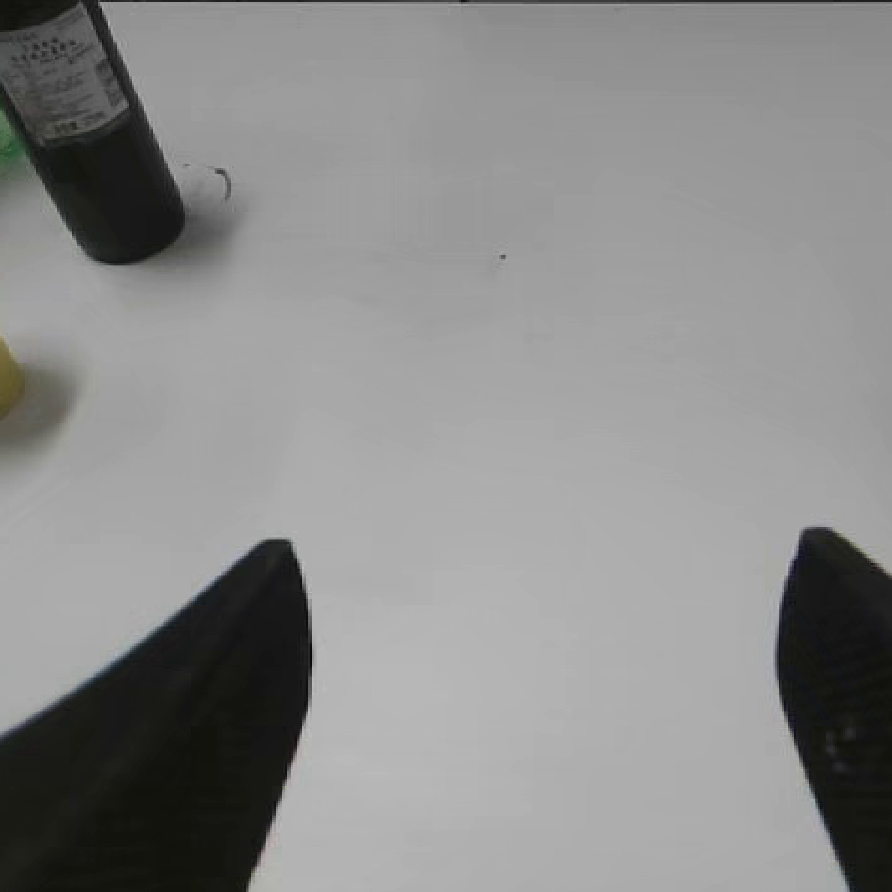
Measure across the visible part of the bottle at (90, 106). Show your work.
Real size ~ 5.7 cm
Opposite edges: (22, 145), (131, 84)
Size in pixels = sqrt((131 - 22)**2 + (145 - 84)**2) = 125 px
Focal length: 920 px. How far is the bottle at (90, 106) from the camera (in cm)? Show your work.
Distance from the camera = focal length * real size / size in pixels = 920 * 5.7 / 125 = 42.0 cm
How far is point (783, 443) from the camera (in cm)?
40.6
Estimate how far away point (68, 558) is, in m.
0.382
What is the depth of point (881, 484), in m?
0.392
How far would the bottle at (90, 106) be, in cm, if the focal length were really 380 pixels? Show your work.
Distance from the camera = focal length * real size / size in pixels = 380 * 5.7 / 125 = 17.3 cm
